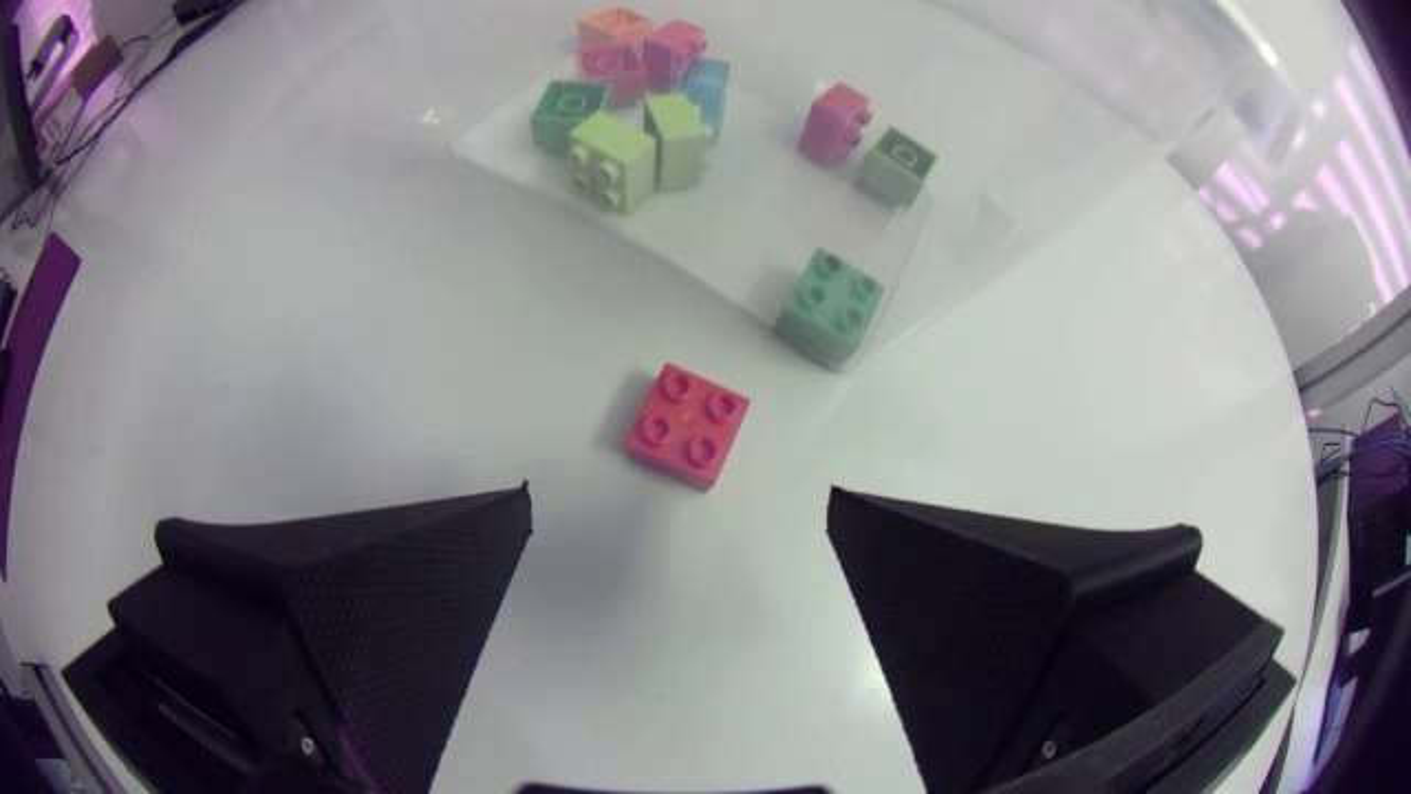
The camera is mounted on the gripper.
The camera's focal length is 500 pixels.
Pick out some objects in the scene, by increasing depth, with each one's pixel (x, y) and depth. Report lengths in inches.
- clear plastic container: [1024, 151]; 3.1 in
- light green toy brick: [896, 168]; 4.2 in
- pink toy brick: [684, 428]; 6.3 in

